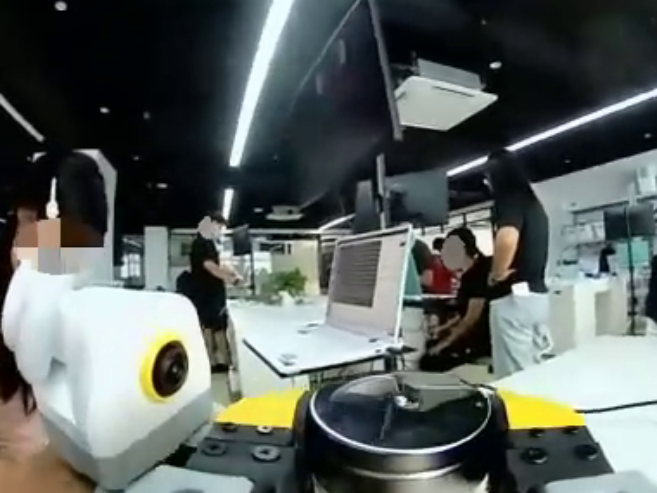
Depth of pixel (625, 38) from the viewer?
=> 2.053 meters
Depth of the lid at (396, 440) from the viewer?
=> 0.081 meters
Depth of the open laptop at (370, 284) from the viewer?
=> 0.824 meters
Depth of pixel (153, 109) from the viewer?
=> 3.673 meters
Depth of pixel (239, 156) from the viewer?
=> 4.834 meters
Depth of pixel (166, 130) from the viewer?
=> 4.190 meters
